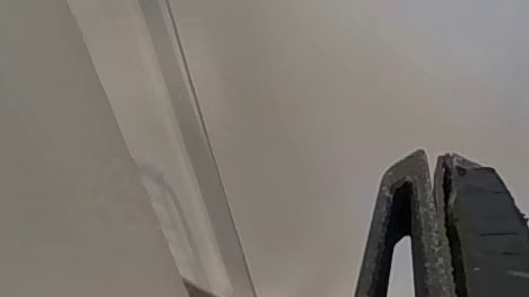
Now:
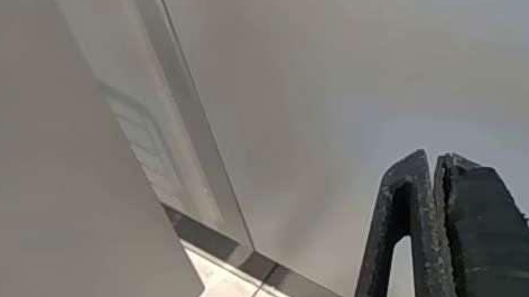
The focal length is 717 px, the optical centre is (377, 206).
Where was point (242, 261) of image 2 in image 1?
out of view
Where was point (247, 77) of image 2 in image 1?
[263, 146]
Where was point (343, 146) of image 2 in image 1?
[349, 209]
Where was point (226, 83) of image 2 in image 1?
[245, 152]
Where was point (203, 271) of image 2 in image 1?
out of view
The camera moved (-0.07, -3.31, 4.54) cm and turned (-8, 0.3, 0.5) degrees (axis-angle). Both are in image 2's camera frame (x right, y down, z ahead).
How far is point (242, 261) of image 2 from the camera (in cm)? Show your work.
Same point in image 1: out of view, so can't triangulate
Depth by eye ~ 85.8 cm
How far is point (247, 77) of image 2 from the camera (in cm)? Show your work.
Same point in image 1: (263, 146)
Lens distortion: small
Without the rotation = (263, 146) rotated by (8, -0.3, -0.5) degrees = (256, 44)
Shift in y = 44 - 77 = -33 px
Pixels from centre = 44 - 206 = -162 px
Depth = (focal length * move down - pixels from centre * move ahead) / shift = (717 * (-3.31) - (-162) * 4.54) / (-33) = (-2373.27 - (-735.48)) / (-33) = -1637.79 / (-33) = 49.6 cm
